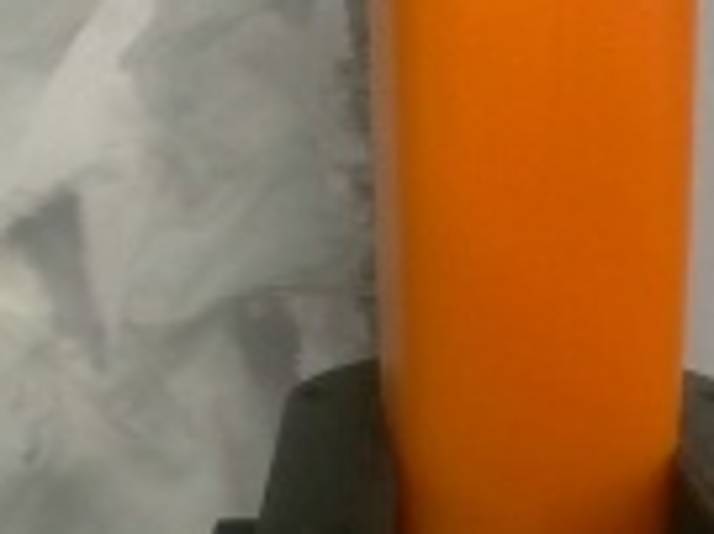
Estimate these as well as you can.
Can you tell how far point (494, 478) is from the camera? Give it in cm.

8.5 centimeters.

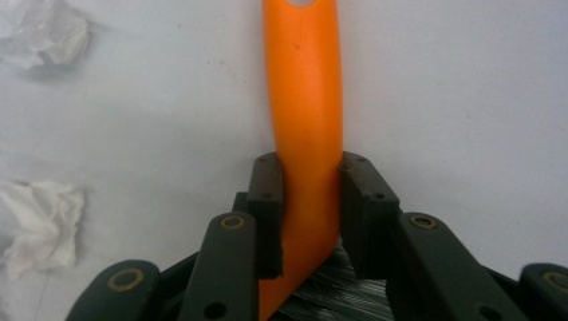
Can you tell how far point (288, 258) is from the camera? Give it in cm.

9.0 centimeters.

